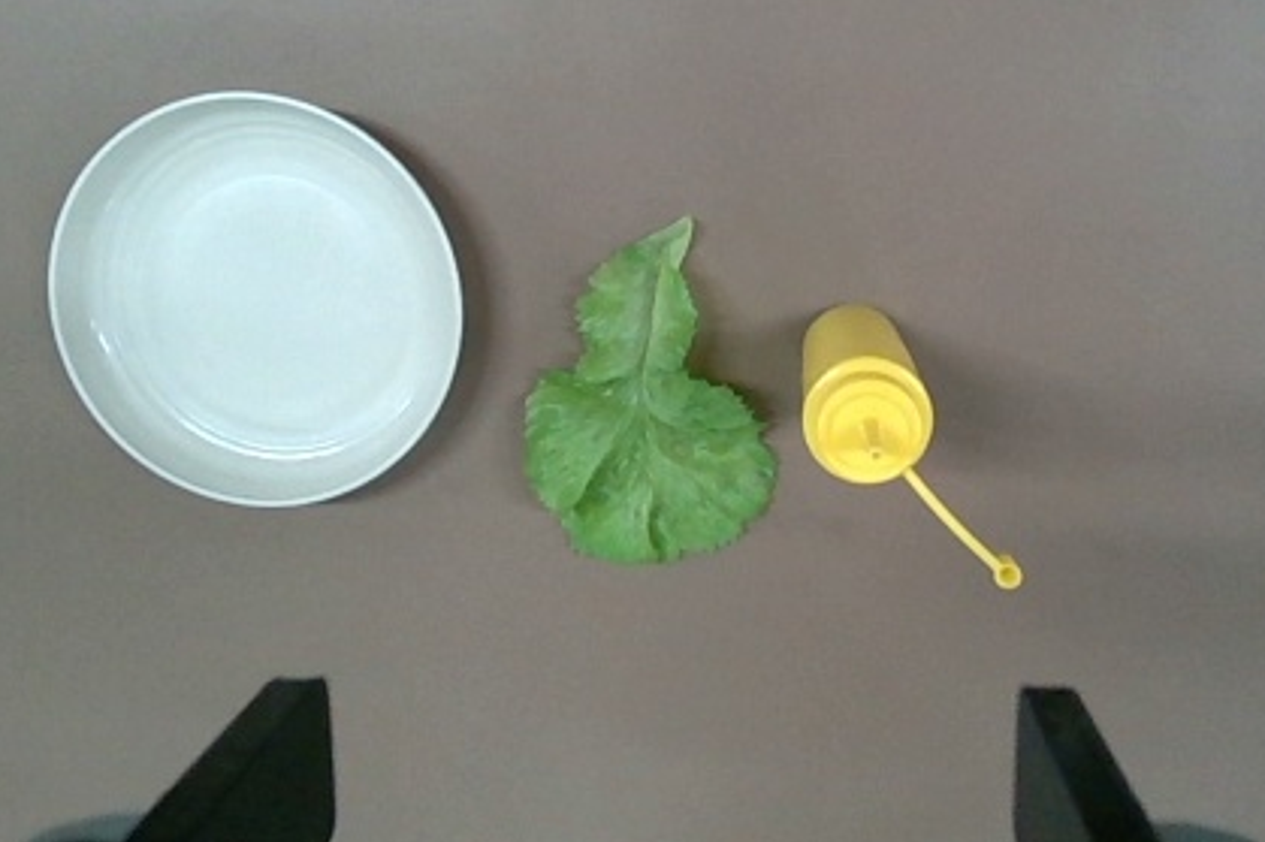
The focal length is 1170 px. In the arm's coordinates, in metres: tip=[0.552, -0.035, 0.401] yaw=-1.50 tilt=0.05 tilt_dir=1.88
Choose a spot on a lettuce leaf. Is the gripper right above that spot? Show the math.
Lettuce leaf: at (653, 421)
Spot straight below the gripper: (769, 305)
Gap right in the image ≈ -0.055 m
Gap up in the image ≈ -0.053 m
Image right, in the arm's axes = (cos(yaw), sin(yaw)) = (cos(-1.50), sin(-1.50)) = (0.071, -0.997)
Image up, in the arm's axes = (-sin(yaw), cos(yaw)) = (0.997, 0.071)
Move = gap right × image right + gap up × image up = -0.055 × (0.071, -0.997) + (-0.053) × (0.997, 0.071) = (-0.057, 0.051) m
Target = tip + move = (0.552, -0.035) + (-0.057, 0.051) = (0.495, 0.016) m
Distance to move = √((-0.057)² + 0.051²) = 0.076 m
Lined up (within 0.02 m)? 0.076 ≥ 0.02, so no
